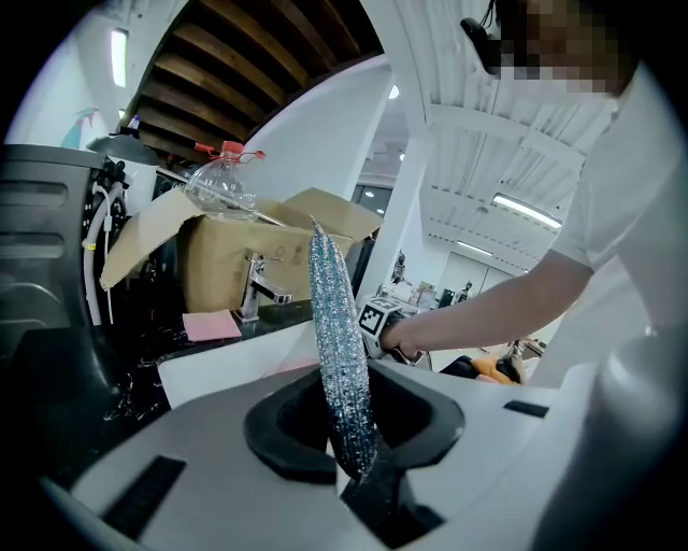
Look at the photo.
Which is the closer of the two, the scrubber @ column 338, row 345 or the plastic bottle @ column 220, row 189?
scrubber

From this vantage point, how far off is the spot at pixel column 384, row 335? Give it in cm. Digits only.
32.0

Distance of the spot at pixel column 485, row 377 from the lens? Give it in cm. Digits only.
86.8

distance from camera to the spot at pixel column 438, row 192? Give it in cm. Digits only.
284.3

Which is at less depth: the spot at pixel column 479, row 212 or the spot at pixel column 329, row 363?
spot at pixel column 329, row 363

